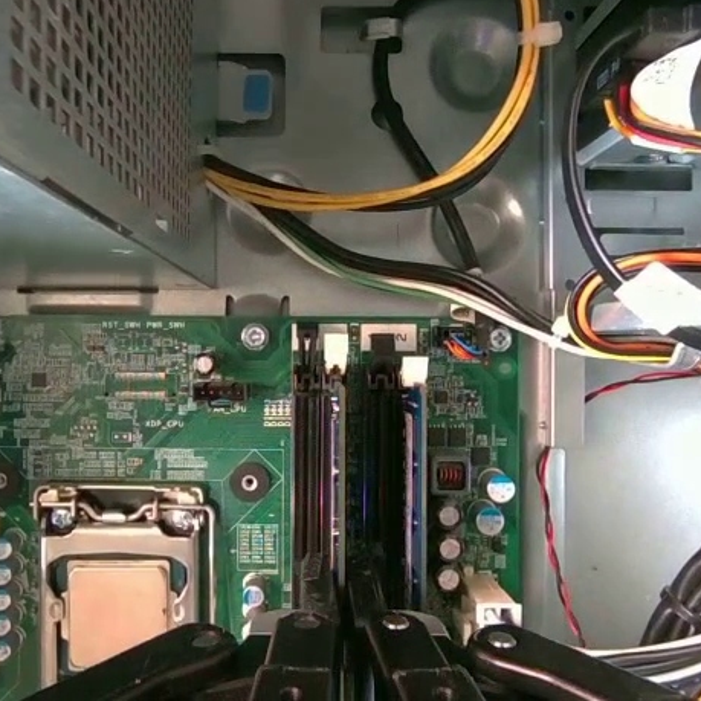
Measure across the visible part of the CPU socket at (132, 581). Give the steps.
Real size ≈ 5.0 cm
Opposite edges: (40, 586), (213, 577)
Size in the image = √((213 - 40)² + (586 - 577)²) = 173 px
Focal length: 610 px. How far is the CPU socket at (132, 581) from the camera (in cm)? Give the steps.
Distance = focal length × real size / size in the image = 610 × 5.0 / 173 = 17.6 cm
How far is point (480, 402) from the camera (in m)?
0.180
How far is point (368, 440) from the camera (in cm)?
16.8
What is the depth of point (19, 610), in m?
0.176
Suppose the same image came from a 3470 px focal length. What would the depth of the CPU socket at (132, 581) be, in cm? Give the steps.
Distance = focal length × real size / size in the image = 3470 × 5.0 / 173 = 100.3 cm
